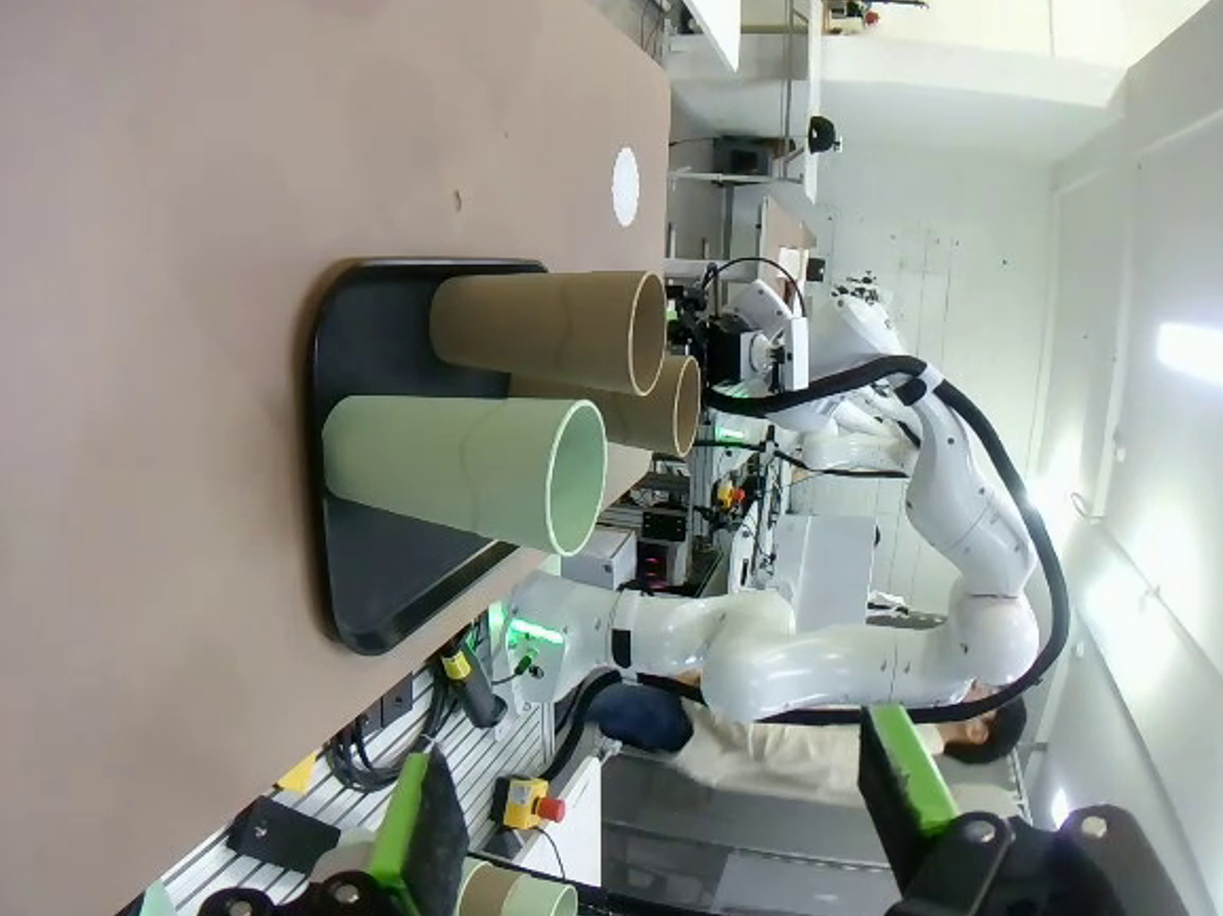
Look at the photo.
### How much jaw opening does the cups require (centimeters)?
7.1

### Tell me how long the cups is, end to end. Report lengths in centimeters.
17.0

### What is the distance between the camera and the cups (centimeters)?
38.7

